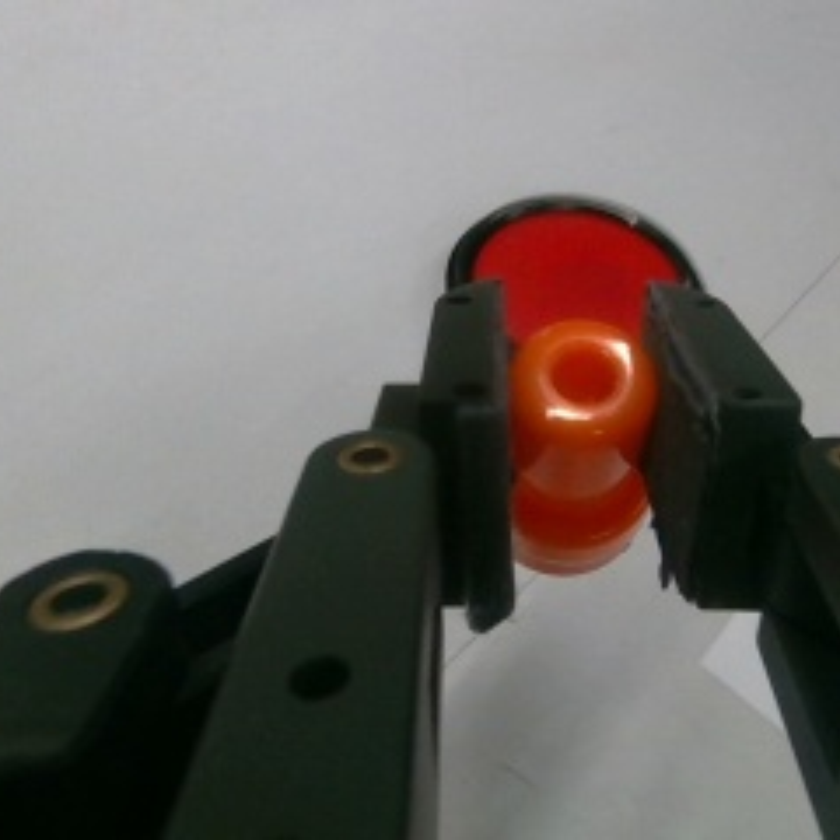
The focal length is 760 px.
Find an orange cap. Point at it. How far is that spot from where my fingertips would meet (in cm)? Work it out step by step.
Where the fingertips would meet: at (554, 387), depth ≈ 10.8 cm
Orange cap: at (579, 369), depth ≈ 10.3 cm
Ahead = object depth - fingertip depth = 10.3 - 10.8 = -0.5 cm
Right of the fingertips ≈ 0.3 cm
Down from the fingertips ≈ -0.2 cm
Distance = √(ahead² + right² + down²) = √((-0.5)² + 0.3² + (-0.2)²) = 0.6 cm
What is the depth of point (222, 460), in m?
0.168
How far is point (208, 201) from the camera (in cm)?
21.4
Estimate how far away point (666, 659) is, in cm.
15.5
